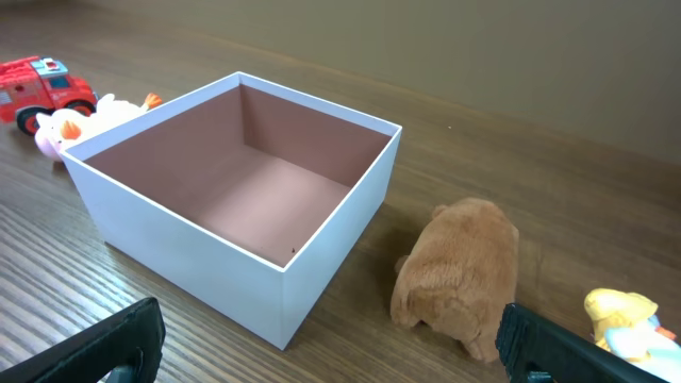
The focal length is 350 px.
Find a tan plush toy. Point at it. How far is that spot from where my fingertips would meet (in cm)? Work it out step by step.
Where the fingertips would meet: at (336, 316), depth: about 9.5 cm
Tan plush toy: at (454, 286), depth: about 22.3 cm
Forward = object depth - fingertip depth = 22.3 - 9.5 = 12.8 cm
Right of the fingertips: about 7.6 cm
Down from the fingertips: about 2.8 cm
Distance = sqrt(forward^2 + right^2 + down^2) = sqrt(12.8^2 + 7.6^2 + 2.8^2) = 15.1 cm
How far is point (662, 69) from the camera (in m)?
0.46
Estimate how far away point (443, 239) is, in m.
0.24
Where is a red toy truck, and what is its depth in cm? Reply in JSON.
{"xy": [40, 89], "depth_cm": 37.8}
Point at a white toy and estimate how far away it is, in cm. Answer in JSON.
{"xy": [67, 128], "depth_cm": 33.9}
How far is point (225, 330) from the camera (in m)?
0.25
